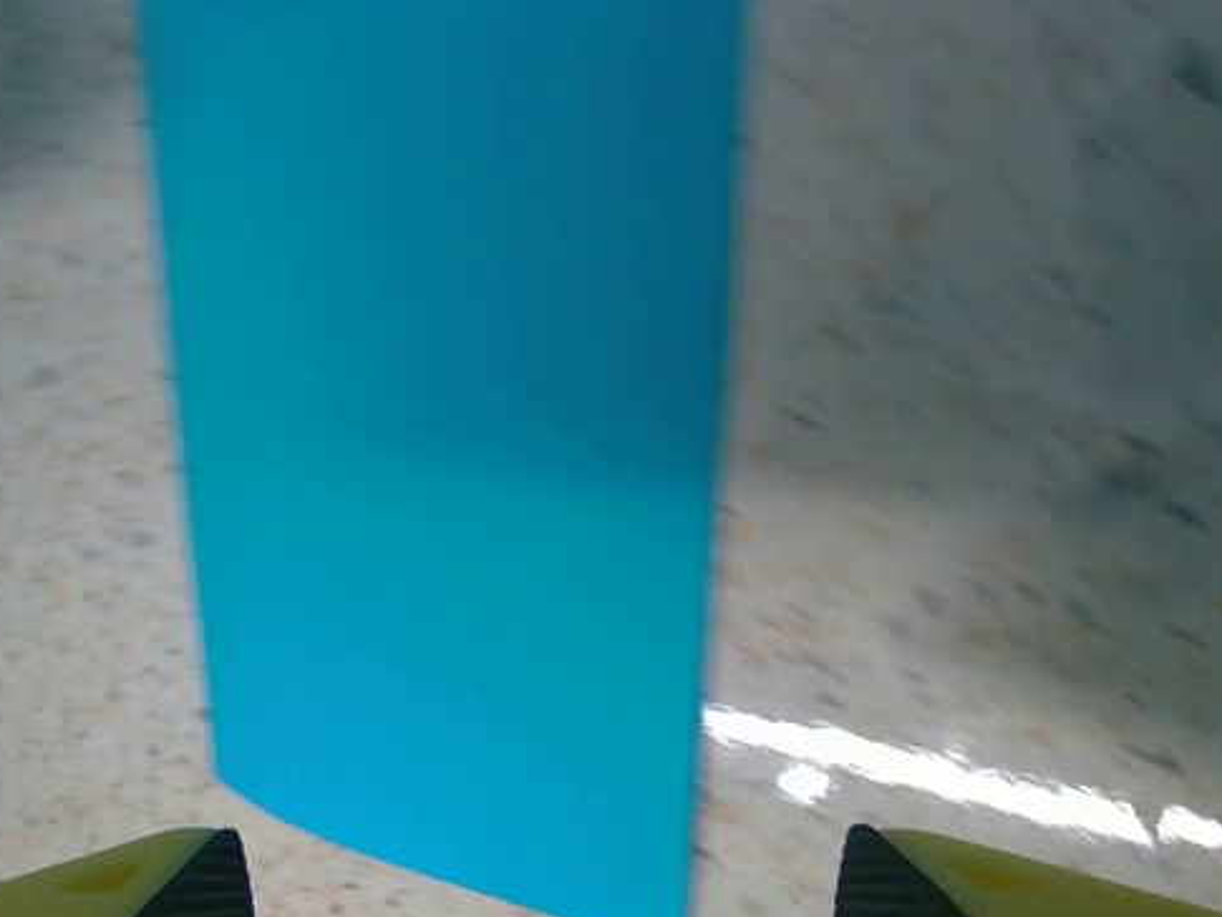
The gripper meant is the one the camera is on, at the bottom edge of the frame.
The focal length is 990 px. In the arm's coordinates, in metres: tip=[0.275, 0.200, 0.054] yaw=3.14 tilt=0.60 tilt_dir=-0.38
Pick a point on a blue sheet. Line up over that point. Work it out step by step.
Blue sheet: pixel (444, 117)
Spot straight below the gripper: (726, 700)
Error right in the image ≈ -0.041 m
Error up in the image ≈ 0.075 m
Image right, in the arm's axes = (cos(yaw), sin(yaw)) = (cos(3.14), sin(3.14)) = (-1.000, 0.002)
Image up, in the arm's axes = (-sin(yaw), cos(yaw)) = (-0.002, -1.000)
Move = error right × image right + error up × image up = -0.041 × (-1.000, 0.002) + 0.075 × (-0.002, -1.000) = (0.041, -0.075) m
Goal = tip + move = (0.275, 0.200) + (0.041, -0.075) = (0.316, 0.125) m
Distance to move = √(0.041² + (-0.075)²) = 0.085 m
Lined up before moving (within 0.02 m)? 0.085 ≥ 0.02, so no
